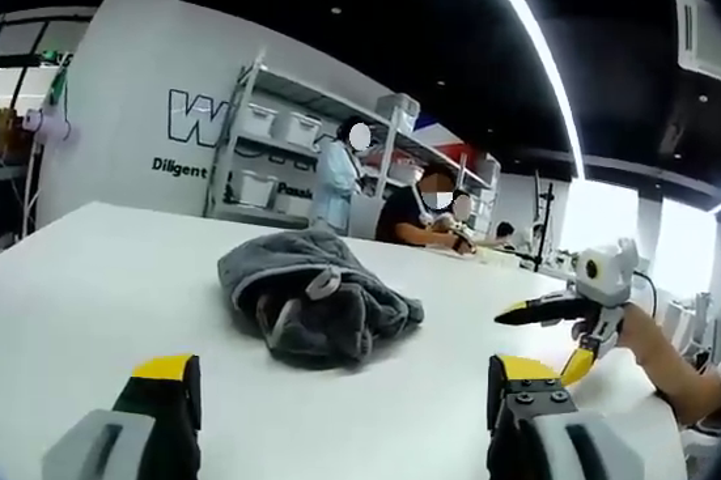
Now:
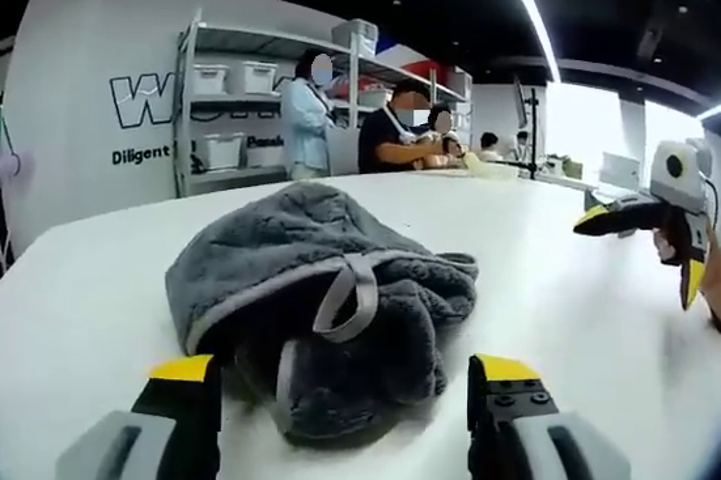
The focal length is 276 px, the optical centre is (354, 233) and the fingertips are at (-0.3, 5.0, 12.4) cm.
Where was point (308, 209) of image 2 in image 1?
[317, 242]
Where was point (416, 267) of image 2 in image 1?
[365, 281]
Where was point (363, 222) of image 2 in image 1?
[348, 260]
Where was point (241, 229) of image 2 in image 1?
[277, 242]
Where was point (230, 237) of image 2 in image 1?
[270, 245]
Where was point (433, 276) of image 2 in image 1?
[374, 289]
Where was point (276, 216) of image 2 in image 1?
[299, 241]
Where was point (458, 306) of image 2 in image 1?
[389, 313]
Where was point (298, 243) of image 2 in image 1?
[308, 255]
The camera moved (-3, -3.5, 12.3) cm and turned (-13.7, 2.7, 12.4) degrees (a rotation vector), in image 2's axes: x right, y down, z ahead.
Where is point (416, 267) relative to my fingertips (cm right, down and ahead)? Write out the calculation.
Match in image 1: (365, 281)
Lens distortion: small
Corrected for the turn = (365, 281) rotated by (13.7, -2.7, -12.4) degrees = (355, 213)
Disparity in x = 355 - 416 = -61 px
Pixels from centre = 355 - 354 = 1 px
Depth = (focal length * move right - pixels from centre * move ahead) / disparity = (276 * (-3) - 1 * 12.3) / (-61) = (-828 - 12.3) / (-61) = -840.3 / (-61) = 13.8 cm
Right of the camera = (x - centre x) * depth / focal length = (416 - 354) * 13.8 / 276 = 3.1 cm
Down from the camera = (y - centre y) * depth / focal length = (267 - 233) * 13.8 / 276 = 1.7 cm
From the fingertips = (right, down, depth) - fingertips = (3.1, 1.7, 13.8) - (-0.3, 5.0, 12.4) = (3.4, -3.3, 1.4) cm
Between the fingers? no
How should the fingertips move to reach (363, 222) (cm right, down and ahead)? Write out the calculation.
Match in image 1: (348, 260)
Lens distortion: small
Corrected for the turn = (348, 260) rotated by (13.7, -2.7, -12.4) degrees = (334, 196)
Disparity in x = 334 - 363 = -29 px
Pixels from centre = 334 - 354 = -20 px
Depth = (focal length * move right - pixels from centre * move ahead) / disparity = (276 * (-3) - (-20) * 12.3) / (-29) = (-828 - (-246)) / (-29) = -582 / (-29) = 20.1 cm
Right of the camera = (x - centre x) * depth / focal length = (363 - 354) * 20.1 / 276 = 0.7 cm
Down from the camera = (y - centre y) * depth / focal length = (222 - 233) * 20.1 / 276 = -0.8 cm
From the fingertips = (right, down, depth) - fingertips = (0.7, -0.8, 20.1) - (-0.3, 5.0, 12.4) = (1.0, -5.8, 7.7) cm
Between the fingers? no
